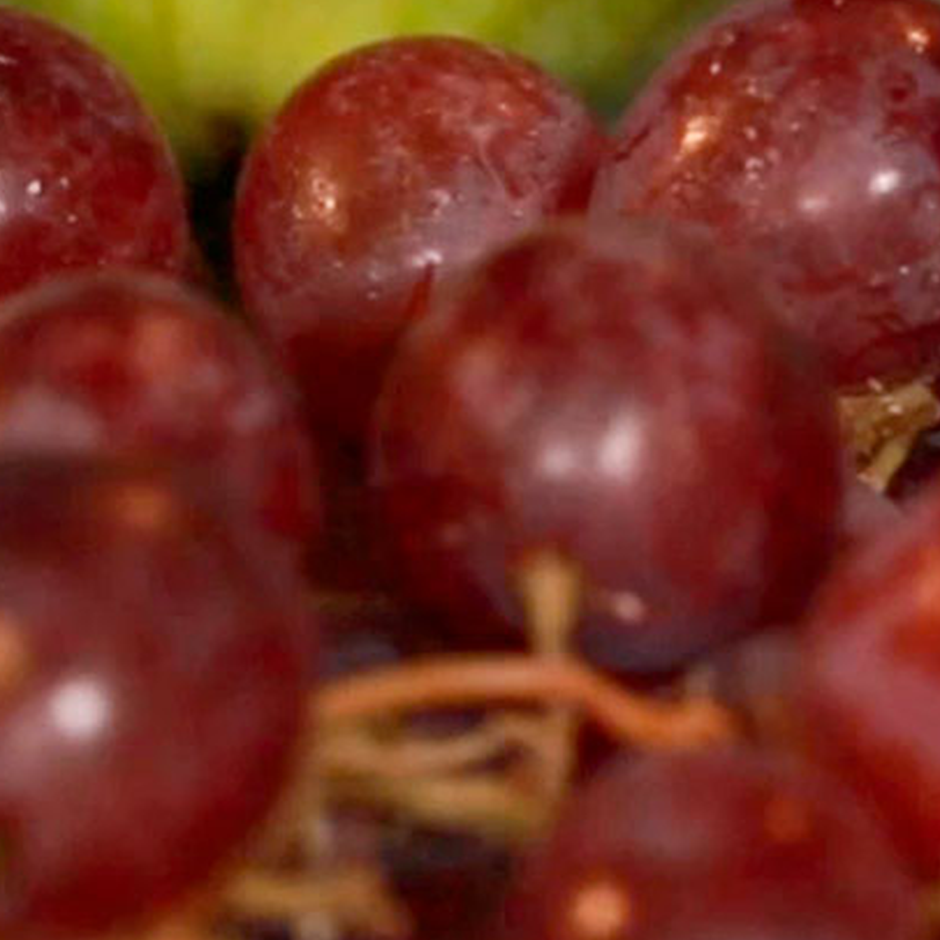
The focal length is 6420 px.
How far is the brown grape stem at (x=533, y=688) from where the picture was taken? About 19.6 centimeters
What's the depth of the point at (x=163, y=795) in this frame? About 18.3 centimeters
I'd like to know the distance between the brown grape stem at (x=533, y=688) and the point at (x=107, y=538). About 1.9 centimeters
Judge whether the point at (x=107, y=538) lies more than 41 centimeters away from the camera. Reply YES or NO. NO
